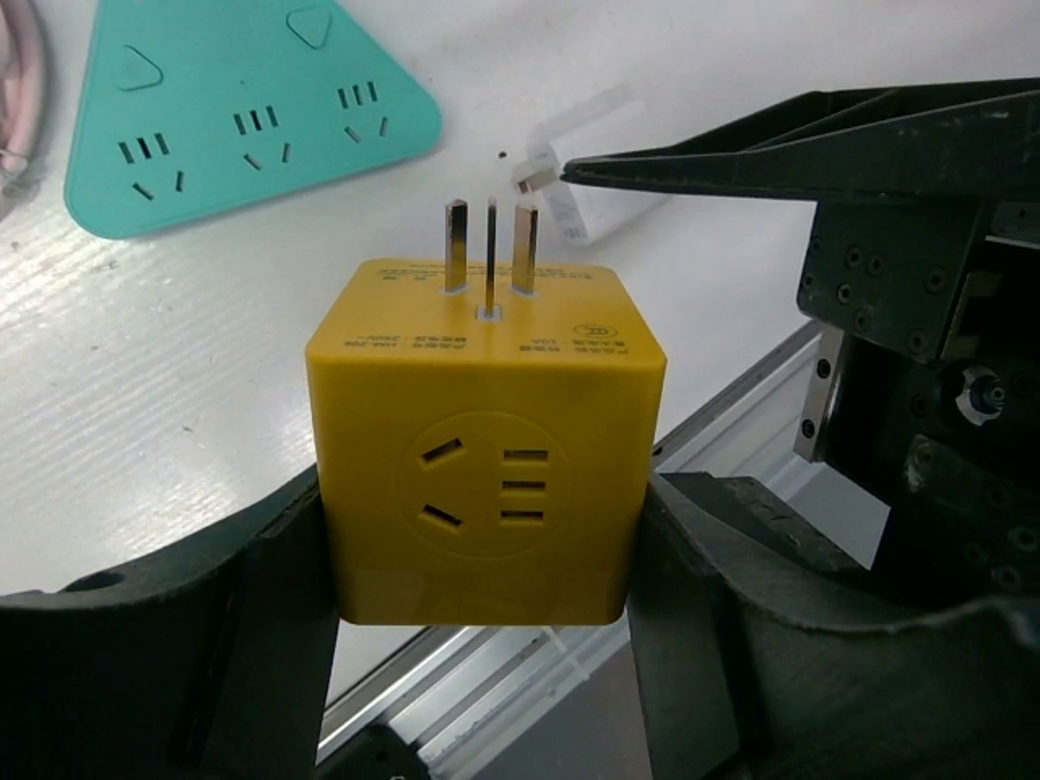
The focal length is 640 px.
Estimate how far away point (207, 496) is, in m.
0.30
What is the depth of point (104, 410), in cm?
27.7
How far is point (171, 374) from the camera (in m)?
0.28
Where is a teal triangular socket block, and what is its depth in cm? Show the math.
Position in the image: (221, 104)
Edge pixels: (78, 119), (439, 119)
Span in the image = 439 − 78 = 361 px
True span ≈ 13.5 cm
Depth = focal length × true span ÷ span in the image = 640 × 13.5 ÷ 361 = 23.9 cm
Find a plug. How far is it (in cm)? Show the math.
Position in the image: (485, 402)
Edge pixels: (312, 413), (657, 413)
Span in the image = 657 − 312 = 345 px
True span ≈ 5.7 cm
Depth = focal length × true span ÷ span in the image = 640 × 5.7 ÷ 345 = 10.6 cm
